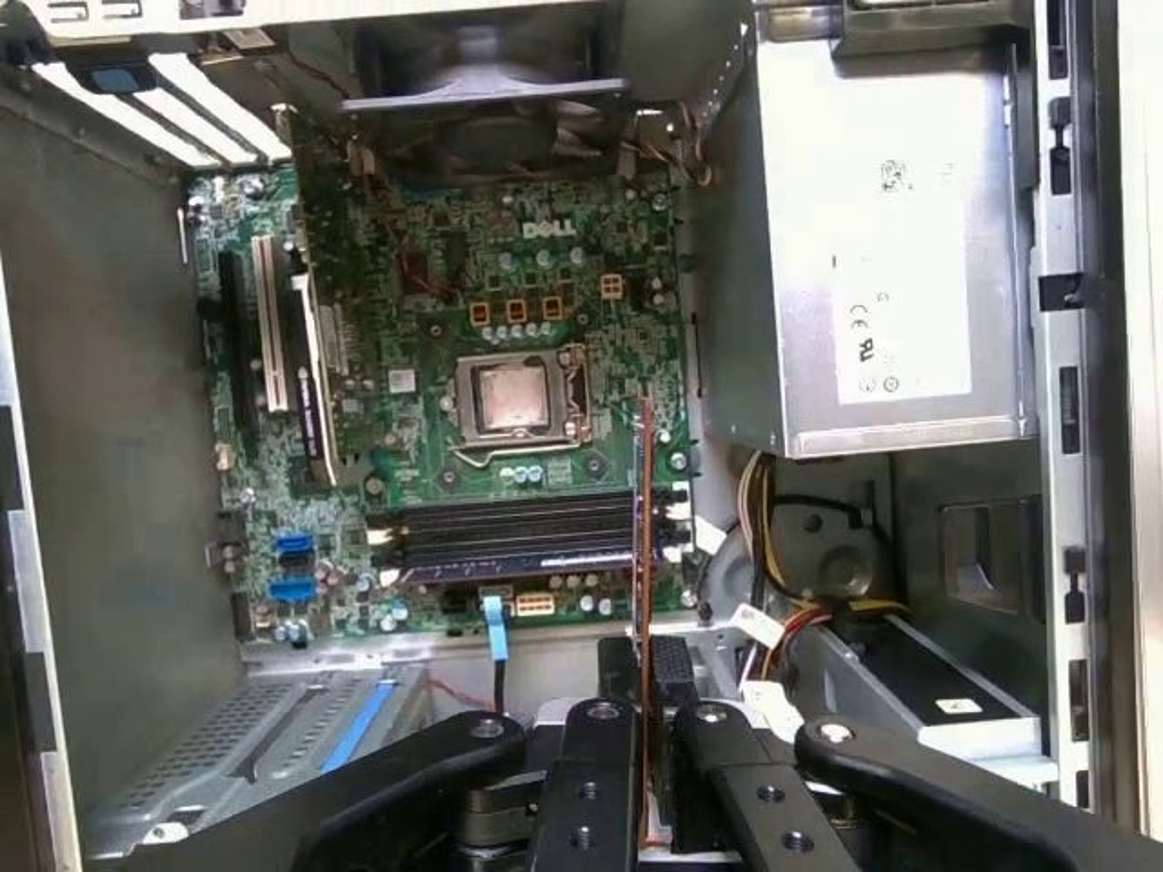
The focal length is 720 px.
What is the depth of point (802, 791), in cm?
9.1
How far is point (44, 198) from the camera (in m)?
0.268
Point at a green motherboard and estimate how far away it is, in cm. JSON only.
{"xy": [518, 300], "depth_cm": 36.0}
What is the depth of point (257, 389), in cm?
36.2
